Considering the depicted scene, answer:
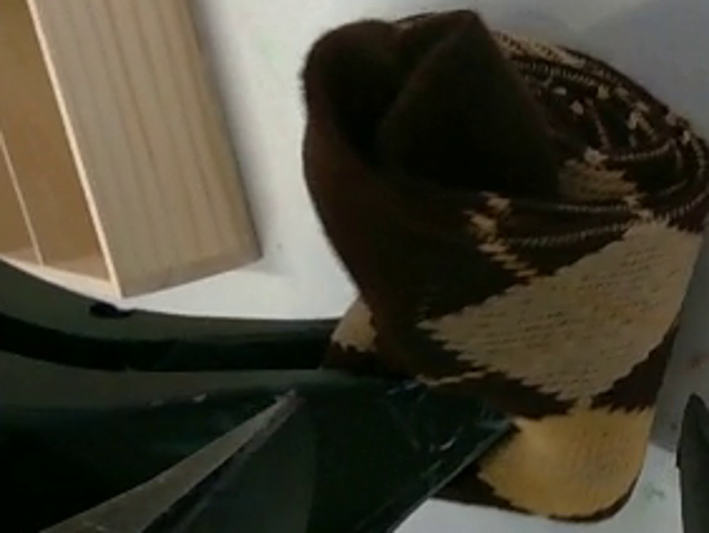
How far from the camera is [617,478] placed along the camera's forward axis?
0.17 meters

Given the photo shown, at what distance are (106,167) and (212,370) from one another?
155 millimetres

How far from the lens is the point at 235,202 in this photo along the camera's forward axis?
1.156ft

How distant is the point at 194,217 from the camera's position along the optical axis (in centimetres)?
34.6

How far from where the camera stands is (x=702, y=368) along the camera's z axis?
7.03 inches

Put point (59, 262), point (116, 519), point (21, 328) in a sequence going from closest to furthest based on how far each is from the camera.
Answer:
point (116, 519) < point (21, 328) < point (59, 262)

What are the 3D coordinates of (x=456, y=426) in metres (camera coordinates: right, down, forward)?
(0.018, 0.029, 0.176)

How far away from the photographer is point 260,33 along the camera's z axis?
0.31m

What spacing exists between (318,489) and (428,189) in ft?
0.25

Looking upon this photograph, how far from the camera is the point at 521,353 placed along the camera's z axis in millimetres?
147

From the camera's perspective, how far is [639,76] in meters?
0.17

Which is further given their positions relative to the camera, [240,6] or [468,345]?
[240,6]

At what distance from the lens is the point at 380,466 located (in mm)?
182

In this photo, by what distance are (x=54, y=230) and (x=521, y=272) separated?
33.2 centimetres

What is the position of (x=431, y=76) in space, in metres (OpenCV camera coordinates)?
(0.010, -0.024, 0.128)

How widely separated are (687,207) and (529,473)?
5.9 cm

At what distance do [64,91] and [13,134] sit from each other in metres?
0.11

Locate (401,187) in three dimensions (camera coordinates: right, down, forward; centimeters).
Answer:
(0.6, -1.0, 13.2)

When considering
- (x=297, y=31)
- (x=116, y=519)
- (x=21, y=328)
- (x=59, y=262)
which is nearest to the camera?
(x=116, y=519)

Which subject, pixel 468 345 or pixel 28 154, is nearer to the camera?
pixel 468 345

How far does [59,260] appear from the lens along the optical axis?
1.426 ft

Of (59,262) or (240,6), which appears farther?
(59,262)

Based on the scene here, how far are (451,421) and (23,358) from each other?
7.7 centimetres
